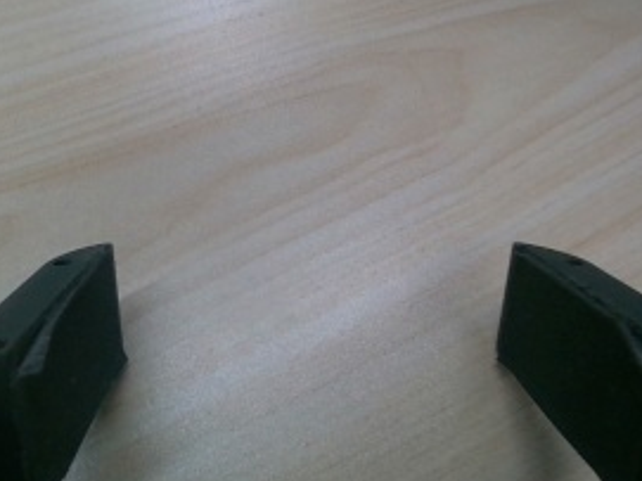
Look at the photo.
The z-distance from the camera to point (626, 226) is 131mm.
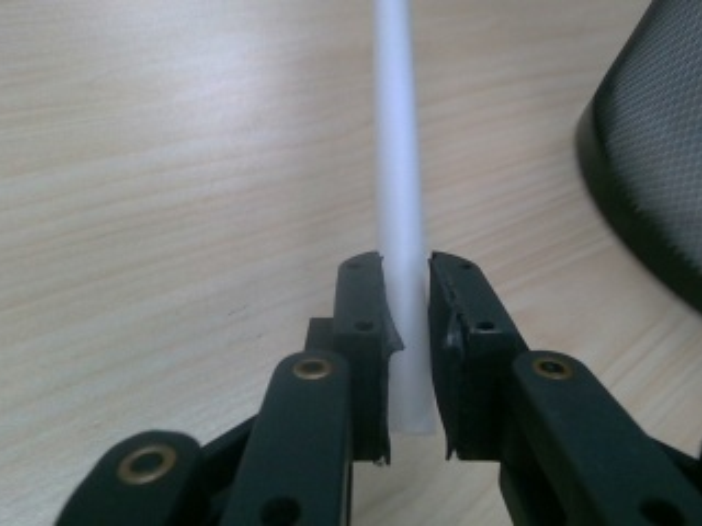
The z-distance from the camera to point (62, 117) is 182mm.
